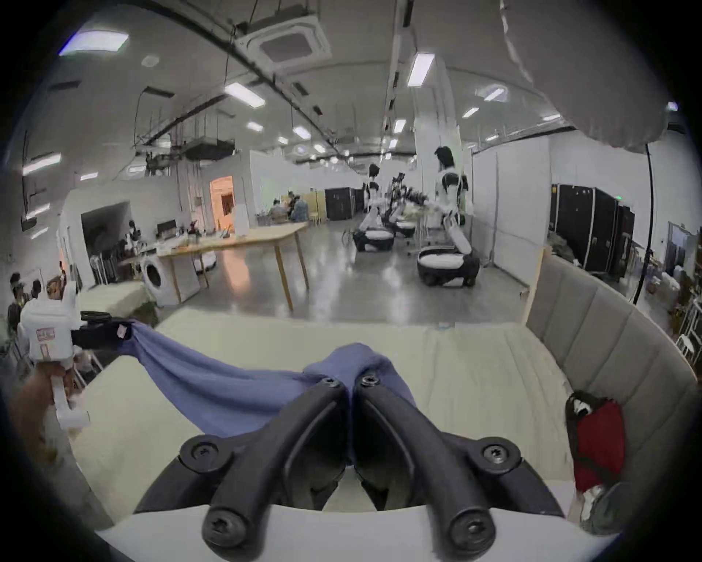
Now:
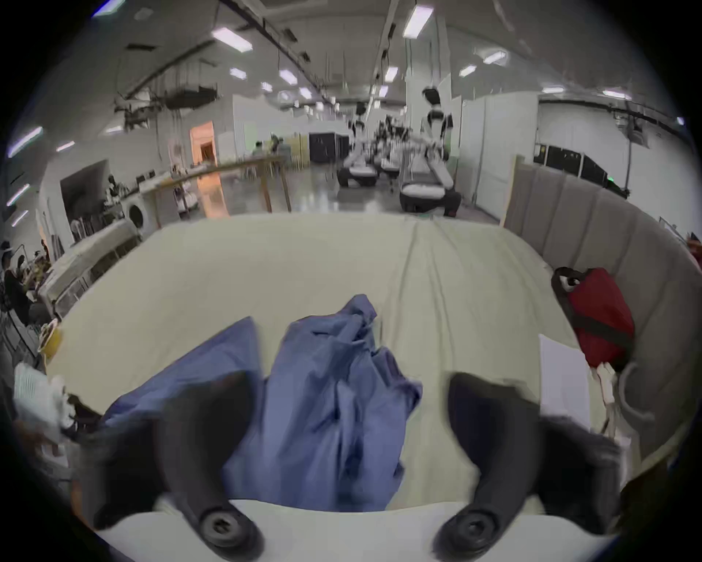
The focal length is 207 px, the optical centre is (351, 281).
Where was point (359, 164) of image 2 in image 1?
[375, 227]
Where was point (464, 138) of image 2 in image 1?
[477, 191]
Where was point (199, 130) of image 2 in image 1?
[219, 182]
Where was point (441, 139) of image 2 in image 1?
[457, 204]
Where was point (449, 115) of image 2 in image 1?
[463, 177]
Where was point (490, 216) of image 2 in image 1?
[508, 275]
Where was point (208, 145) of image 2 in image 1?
[229, 196]
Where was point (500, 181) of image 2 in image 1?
[517, 238]
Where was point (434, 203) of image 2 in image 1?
[452, 274]
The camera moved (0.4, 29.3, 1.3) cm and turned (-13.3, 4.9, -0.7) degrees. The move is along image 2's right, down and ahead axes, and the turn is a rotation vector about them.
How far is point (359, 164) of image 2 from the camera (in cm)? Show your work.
Same point in image 1: (375, 227)
Lens distortion: too large to triangulate
Depth by eye ~ 341.6 cm
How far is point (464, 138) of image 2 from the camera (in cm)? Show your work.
Same point in image 1: (477, 191)
Lens distortion: too large to triangulate
Depth by eye ~ 260.9 cm
